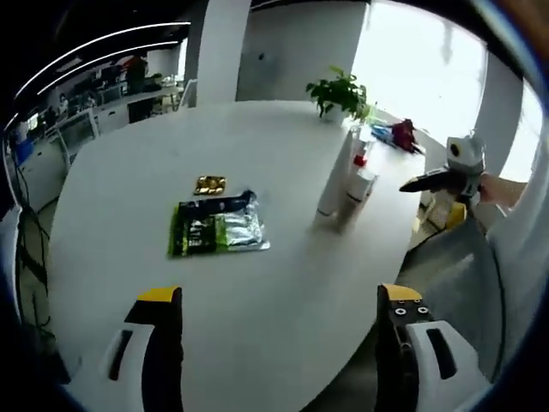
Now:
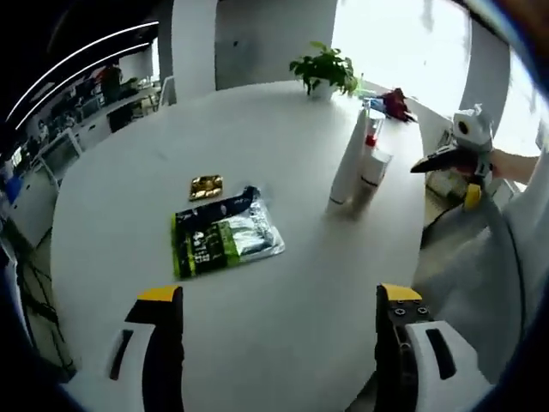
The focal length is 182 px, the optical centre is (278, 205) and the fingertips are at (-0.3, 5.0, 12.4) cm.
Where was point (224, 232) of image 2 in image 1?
[218, 224]
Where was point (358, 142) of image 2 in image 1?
[345, 160]
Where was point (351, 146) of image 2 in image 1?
[338, 163]
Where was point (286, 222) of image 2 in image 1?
[274, 225]
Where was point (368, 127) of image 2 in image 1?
[358, 148]
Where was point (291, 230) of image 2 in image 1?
[278, 232]
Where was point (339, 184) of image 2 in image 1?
[326, 198]
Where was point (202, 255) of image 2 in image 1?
[195, 239]
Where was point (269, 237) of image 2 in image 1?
[257, 234]
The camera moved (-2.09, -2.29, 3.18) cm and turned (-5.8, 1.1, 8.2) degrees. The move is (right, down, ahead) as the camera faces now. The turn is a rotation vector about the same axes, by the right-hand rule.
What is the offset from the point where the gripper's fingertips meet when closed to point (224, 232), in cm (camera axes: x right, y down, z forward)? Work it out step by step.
In image 1: (218, 224)
Lens distortion: small
Corrected for the turn = (218, 224) rotated by (5.8, -1.1, -8.2) degrees = (217, 214)
Parallax in y = 214 - 232 = -18 px
Pixels from centre = 214 - 205 = 9 px
Depth = (focal length * move down - pixels from centre * move ahead) / parallax = (182 * (-2.29) - 9 * 3.18) / (-18) = (-416.78 - 28.62) / (-18) = -445.4 / (-18) = 24.7 cm
Right of the camera ≈ -7.7 cm
Down from the camera ≈ 3.8 cm
Offset = (right, down, depth) - fingertips = (-7.7, 3.8, 24.7) - (-0.3, 5.0, 12.4) = (-7.4, -1.2, 12.3) cm
Between the fingers? no
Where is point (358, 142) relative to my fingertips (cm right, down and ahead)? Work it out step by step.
In image 1: (345, 160)
Lens distortion: too large to triangulate
Depth by eye ≈ 18.9 cm
Right of the camera ≈ 9.4 cm
Down from the camera ≈ -7.4 cm
Offset = (right, down, depth) - fingertips = (9.4, -7.4, 18.9) - (-0.3, 5.0, 12.4) = (9.7, -12.4, 6.5) cm
Between the fingers? no
